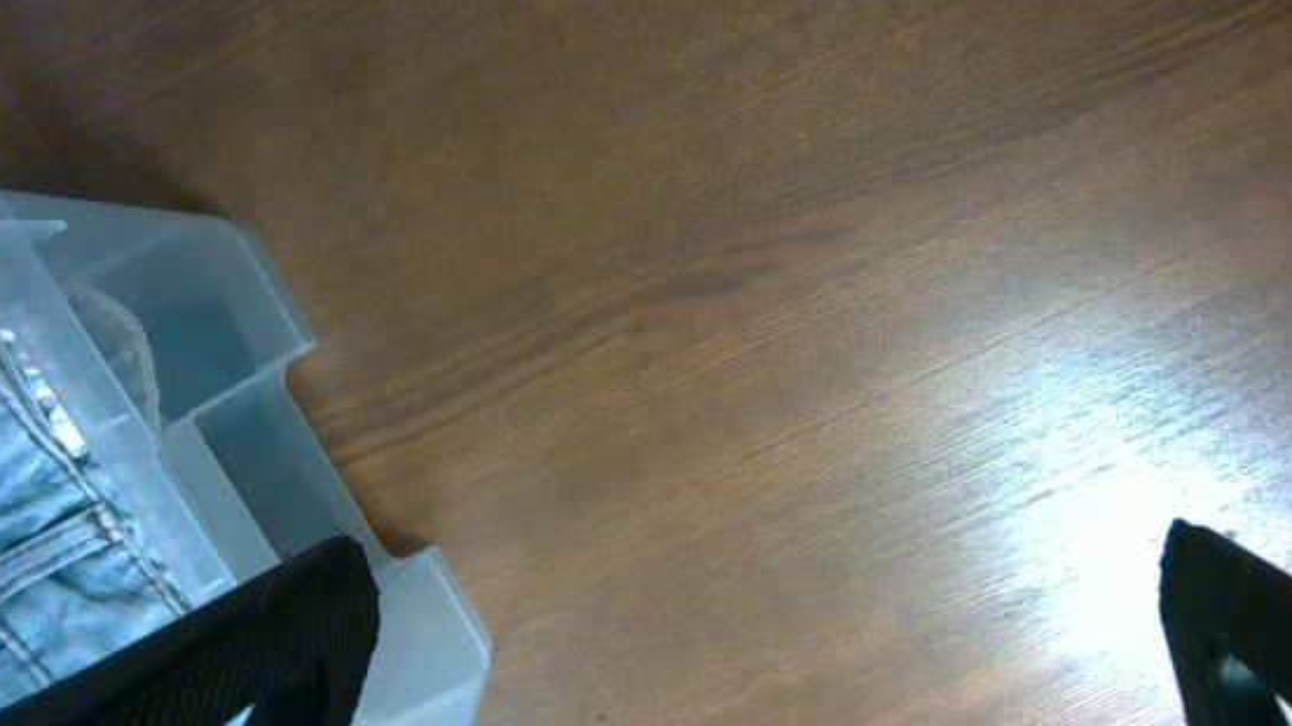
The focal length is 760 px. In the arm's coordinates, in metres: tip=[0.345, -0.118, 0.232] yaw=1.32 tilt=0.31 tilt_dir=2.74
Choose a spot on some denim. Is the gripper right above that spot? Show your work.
Denim: pixel (83, 588)
Spot straight below the gripper: (711, 317)
Offset right in the picture: about -0.200 m
Offset up in the picture: about -0.074 m
Picture right, in the arm's axes = (cos(yaw), sin(yaw)) = (cos(1.32), sin(1.32)) = (0.248, 0.969)
Picture up, in the arm's axes = (-sin(yaw), cos(yaw)) = (-0.969, 0.248)
Move = offset right * picture right + offset up * picture up = -0.200 * (0.248, 0.969) + (-0.074) * (-0.969, 0.248) = (0.022, -0.212) m
Target = tip + move = (0.345, -0.118) + (0.022, -0.212) = (0.367, -0.330) m
Distance to move = sqrt(0.022^2 + (-0.212)^2) = 0.213 m
Lined up (within 0.02 m)? 0.213 >= 0.02, so no
